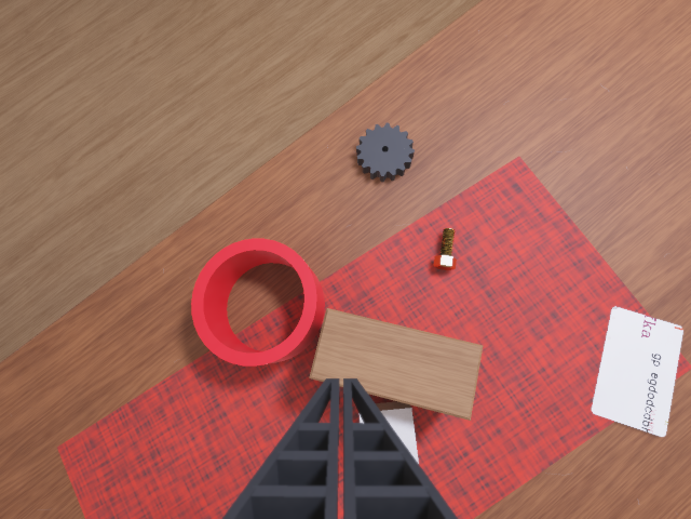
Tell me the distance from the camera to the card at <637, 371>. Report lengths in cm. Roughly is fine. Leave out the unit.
30
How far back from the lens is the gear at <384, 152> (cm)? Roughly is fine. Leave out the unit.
35
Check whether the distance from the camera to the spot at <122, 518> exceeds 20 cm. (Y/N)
Y
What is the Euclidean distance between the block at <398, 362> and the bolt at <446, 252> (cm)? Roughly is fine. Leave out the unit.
11
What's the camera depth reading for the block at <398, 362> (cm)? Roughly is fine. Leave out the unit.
25
